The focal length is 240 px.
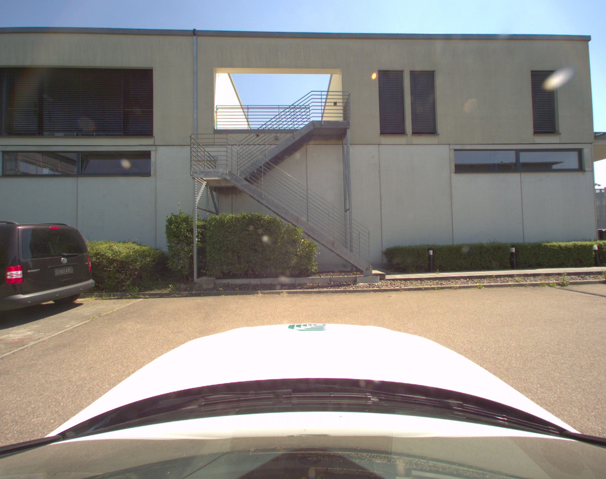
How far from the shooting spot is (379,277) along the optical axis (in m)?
7.15

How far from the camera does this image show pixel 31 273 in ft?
14.6

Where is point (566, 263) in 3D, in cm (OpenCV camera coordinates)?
(920, 81, 825)

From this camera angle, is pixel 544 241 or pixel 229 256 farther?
pixel 544 241

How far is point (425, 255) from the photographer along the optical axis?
8082 mm

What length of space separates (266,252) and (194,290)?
217 centimetres

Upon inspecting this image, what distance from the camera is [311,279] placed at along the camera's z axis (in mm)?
6939

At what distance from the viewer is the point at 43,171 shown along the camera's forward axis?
9347 mm

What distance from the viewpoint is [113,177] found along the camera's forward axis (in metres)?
8.93

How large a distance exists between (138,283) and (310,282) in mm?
4784

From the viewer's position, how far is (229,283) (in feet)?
22.3

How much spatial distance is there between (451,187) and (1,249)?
495 inches

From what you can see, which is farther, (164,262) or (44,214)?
(44,214)

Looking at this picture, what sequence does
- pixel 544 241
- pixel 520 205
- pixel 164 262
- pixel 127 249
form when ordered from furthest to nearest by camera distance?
pixel 520 205 → pixel 544 241 → pixel 164 262 → pixel 127 249

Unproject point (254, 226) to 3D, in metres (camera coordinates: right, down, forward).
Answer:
(-1.38, -0.37, 6.75)

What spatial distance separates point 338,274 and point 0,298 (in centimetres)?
707

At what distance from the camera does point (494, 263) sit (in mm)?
8170

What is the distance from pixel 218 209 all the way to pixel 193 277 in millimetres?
2741

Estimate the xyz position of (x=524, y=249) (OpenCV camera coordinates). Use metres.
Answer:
(7.65, 0.34, 8.19)

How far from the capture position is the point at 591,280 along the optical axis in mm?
6680

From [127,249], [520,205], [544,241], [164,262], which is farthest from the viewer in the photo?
[520,205]

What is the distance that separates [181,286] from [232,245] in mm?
1766

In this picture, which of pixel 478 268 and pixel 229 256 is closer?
pixel 229 256
